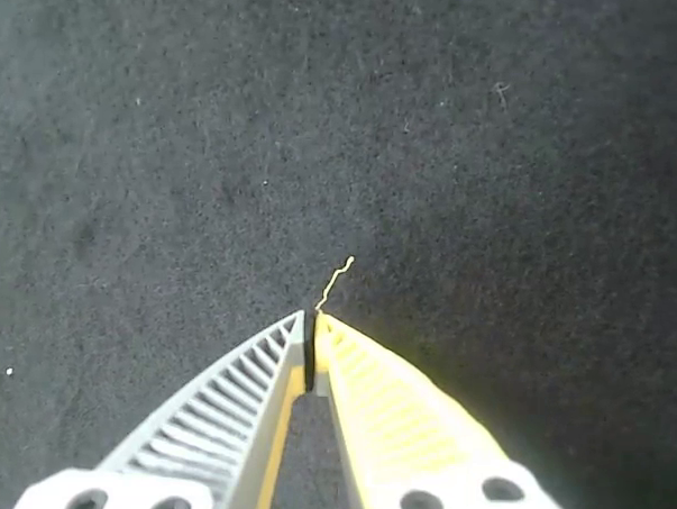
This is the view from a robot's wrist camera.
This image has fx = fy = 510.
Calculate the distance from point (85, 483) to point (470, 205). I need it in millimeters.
102 mm
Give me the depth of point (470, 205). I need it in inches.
5.2 in
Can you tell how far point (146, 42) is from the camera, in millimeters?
164 mm
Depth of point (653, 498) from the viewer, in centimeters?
11.7 cm
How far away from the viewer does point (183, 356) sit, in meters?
0.156 m
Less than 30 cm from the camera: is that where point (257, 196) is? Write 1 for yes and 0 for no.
1
